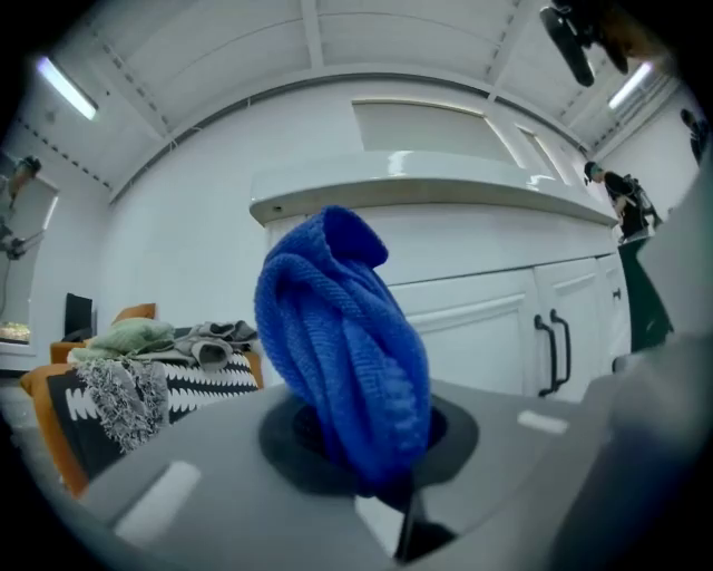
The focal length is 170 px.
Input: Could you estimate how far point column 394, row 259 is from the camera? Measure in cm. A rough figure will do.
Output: Somewhere near 16 centimeters.
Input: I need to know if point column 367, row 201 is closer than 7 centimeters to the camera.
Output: no
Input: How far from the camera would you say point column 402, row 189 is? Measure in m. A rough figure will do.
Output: 0.15 meters from the camera.
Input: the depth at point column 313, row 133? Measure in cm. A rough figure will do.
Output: 83 centimeters or so.
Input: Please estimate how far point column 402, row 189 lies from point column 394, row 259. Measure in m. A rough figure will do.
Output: Close to 0.07 meters.
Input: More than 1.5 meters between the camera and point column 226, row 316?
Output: no
